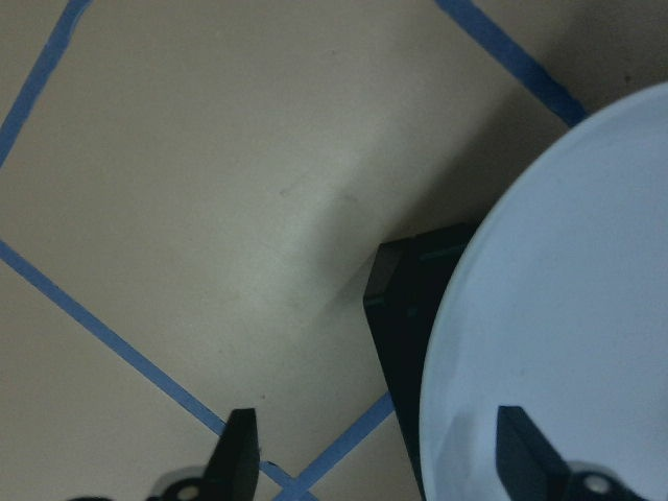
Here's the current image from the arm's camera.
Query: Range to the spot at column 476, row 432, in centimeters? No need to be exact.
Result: about 17 cm
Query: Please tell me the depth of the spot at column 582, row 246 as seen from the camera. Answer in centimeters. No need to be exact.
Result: about 17 cm
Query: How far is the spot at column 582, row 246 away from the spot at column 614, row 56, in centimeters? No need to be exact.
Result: about 8 cm
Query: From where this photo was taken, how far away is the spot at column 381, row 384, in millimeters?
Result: about 246 mm
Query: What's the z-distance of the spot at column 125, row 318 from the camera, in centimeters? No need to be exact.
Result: about 26 cm
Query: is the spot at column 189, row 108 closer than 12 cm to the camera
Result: no
